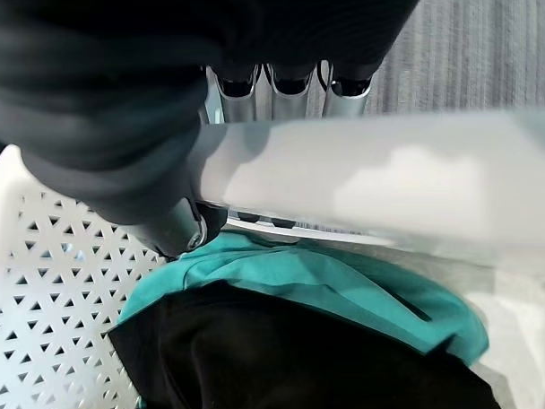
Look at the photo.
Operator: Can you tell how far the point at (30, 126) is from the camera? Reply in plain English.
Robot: Somewhere near 5.2 centimetres.
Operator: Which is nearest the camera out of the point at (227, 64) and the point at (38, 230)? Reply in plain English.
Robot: The point at (227, 64) is closer.
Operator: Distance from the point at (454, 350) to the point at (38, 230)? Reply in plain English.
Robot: It's about 22.3 centimetres.
